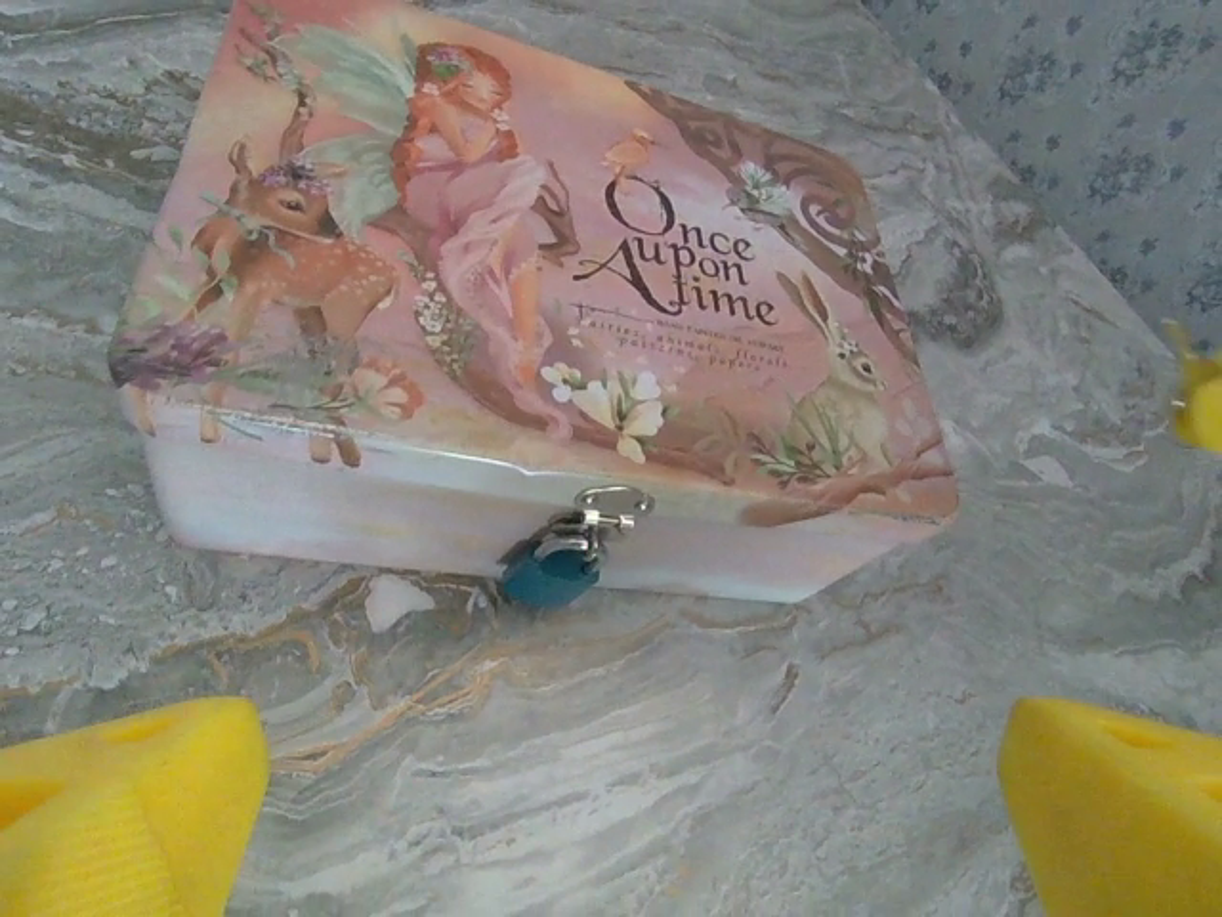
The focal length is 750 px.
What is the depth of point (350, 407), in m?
0.177
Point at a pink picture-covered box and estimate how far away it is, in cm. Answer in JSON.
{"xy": [468, 277], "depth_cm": 21.2}
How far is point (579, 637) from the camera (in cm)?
26.4
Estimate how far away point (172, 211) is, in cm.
18.4
